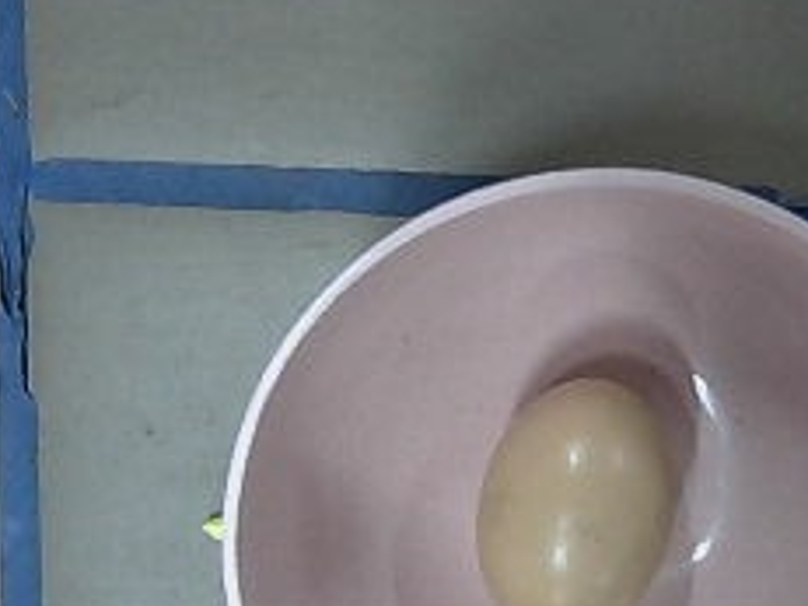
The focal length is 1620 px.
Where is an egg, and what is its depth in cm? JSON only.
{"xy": [578, 488], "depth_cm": 33.7}
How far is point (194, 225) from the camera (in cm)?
37.0
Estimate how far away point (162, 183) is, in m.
0.367
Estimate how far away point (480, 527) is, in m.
0.345
